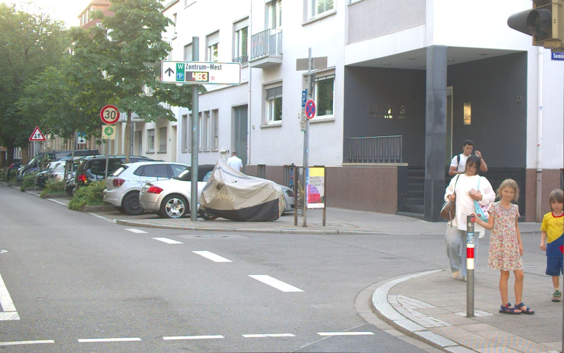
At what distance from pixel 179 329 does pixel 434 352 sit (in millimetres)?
2271

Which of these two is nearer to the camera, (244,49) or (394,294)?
(394,294)

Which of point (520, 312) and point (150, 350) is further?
point (520, 312)

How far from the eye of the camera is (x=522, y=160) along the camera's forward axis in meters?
24.4

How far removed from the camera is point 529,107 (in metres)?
24.1

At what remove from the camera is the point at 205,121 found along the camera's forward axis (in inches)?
1765

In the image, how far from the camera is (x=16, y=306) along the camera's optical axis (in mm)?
9943

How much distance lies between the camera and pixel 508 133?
82.0ft

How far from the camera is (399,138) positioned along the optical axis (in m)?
28.6

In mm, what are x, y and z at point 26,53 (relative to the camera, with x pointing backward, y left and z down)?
(-64554, 16240, -7566)

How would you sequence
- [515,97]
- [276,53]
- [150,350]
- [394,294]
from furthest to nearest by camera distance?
[276,53]
[515,97]
[394,294]
[150,350]

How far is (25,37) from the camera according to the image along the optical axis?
2334 inches

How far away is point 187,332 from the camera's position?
870 centimetres

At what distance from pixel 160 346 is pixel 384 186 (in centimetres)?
1842

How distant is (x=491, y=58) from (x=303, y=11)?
8332 mm

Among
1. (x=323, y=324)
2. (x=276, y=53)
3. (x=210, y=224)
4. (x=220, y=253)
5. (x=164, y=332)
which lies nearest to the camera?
(x=164, y=332)

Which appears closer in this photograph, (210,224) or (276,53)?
(210,224)

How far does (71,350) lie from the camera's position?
7.78 meters

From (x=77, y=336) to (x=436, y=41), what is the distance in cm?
1648

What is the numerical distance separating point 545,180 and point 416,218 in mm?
3196

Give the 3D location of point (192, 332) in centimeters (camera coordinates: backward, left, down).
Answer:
(-875, 76, 138)

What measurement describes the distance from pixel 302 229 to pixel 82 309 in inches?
433

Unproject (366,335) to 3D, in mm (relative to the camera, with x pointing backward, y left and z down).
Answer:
(-8714, -744, 1398)
